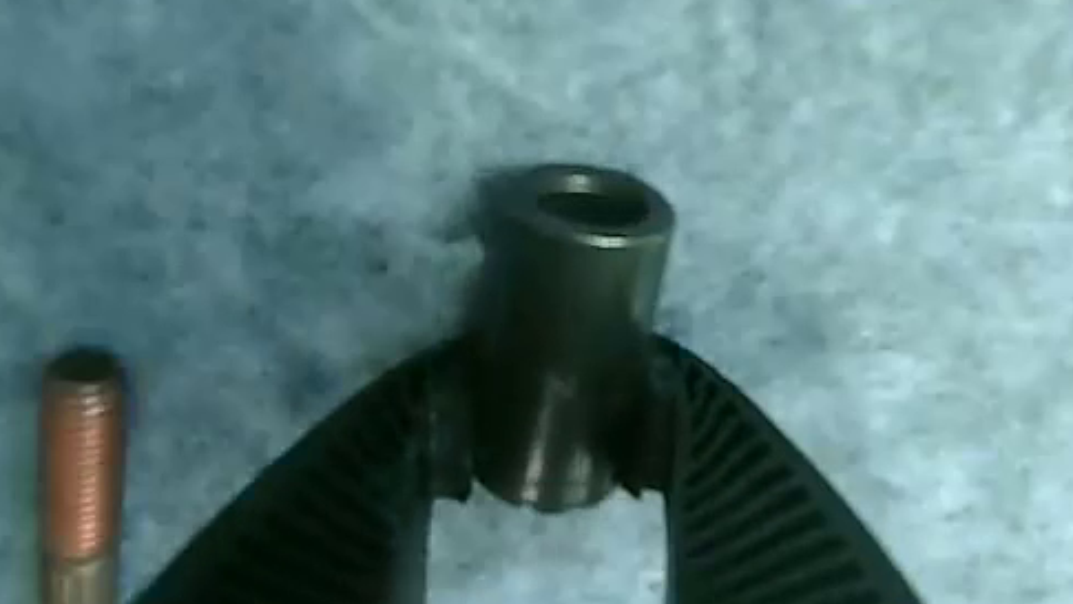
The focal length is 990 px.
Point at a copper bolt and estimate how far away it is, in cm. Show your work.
Pixel: (78, 476)
Edge pixels: (38, 493), (122, 493)
Apparent span = 122 - 38 = 84 px
Actual span ≈ 1.0 cm
Depth = focal length × actual span / apparent span = 990 × 1.0 / 84 = 11.8 cm
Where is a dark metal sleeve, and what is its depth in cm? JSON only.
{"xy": [574, 282], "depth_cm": 9.9}
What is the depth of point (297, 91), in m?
0.11
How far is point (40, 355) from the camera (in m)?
0.12
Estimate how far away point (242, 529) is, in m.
0.09
